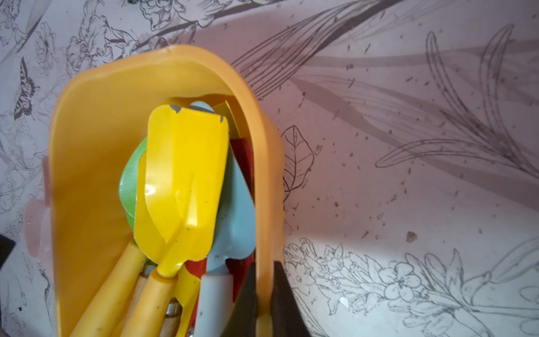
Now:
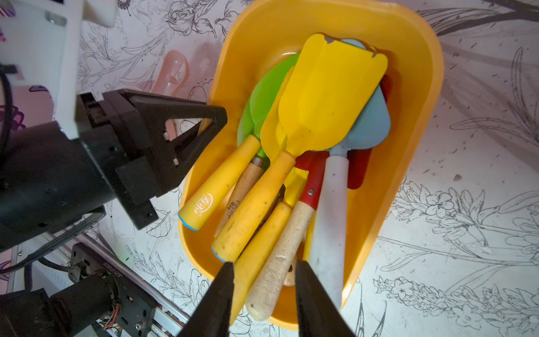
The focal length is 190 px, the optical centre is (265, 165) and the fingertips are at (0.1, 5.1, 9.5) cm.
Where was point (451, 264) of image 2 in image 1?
out of view
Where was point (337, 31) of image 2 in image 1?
[188, 90]
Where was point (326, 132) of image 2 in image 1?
[204, 229]
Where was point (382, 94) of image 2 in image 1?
[239, 168]
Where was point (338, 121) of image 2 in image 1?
[211, 212]
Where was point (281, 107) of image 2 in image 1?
[150, 203]
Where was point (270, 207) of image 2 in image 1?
out of view
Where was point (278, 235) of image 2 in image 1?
out of view
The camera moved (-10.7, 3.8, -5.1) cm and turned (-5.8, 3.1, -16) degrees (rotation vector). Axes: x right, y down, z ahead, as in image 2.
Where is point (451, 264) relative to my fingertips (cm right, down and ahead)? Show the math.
In image 1: out of view, so can't triangulate
Depth by eye: about 17.4 cm
Right of the camera: about 17.2 cm
Down from the camera: about 8.5 cm
Offset = (right, down, depth) - fingertips = (17.2, 8.5, 17.4) - (0.1, 5.1, 9.5) = (17.1, 3.4, 7.9) cm
Would closing now pinch that exact spot? no
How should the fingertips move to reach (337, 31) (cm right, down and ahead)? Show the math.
In image 1: (188, 90)
Lens distortion: small
With the camera's turn undone = (188, 90) rotated by (5.8, -3.1, 16) degrees = (200, 43)
Shift in x = 200 - 337 = -137 px
Pixels from centre = 200 - 265 = -65 px
Depth = (focal length * move right - pixels from centre * move ahead) / shift = (190 * (-10.7) - (-65) * (-5.1)) / (-137) = (-2033 - 331.5) / (-137) = -2364.5 / (-137) = 17.3 cm
Right of the camera: about 6.6 cm
Down from the camera: about -11.5 cm
Offset = (right, down, depth) - fingertips = (6.6, -11.5, 17.3) - (0.1, 5.1, 9.5) = (6.5, -16.6, 7.8) cm
Would closing now pinch that exact spot? no
